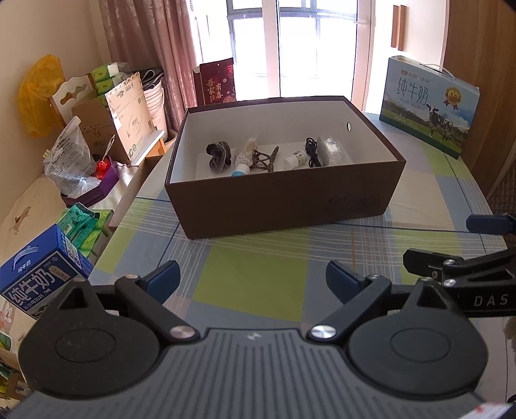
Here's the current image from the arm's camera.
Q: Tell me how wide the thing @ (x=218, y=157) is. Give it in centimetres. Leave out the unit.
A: 4.2
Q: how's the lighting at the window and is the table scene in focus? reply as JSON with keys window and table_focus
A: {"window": "very bright, washed out", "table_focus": "mostly sharp"}
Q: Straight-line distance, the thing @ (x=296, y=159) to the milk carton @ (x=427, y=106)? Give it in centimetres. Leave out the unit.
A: 42.2
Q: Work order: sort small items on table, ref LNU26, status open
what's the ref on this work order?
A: LNU26
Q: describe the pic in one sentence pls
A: A pair of black robot grippers sits in front of a table with a checked cover and an open brown box of small items, with a window behind and boxes and bags piled to the left.
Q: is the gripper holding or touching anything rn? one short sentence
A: No, the gripper isn't holding anything.
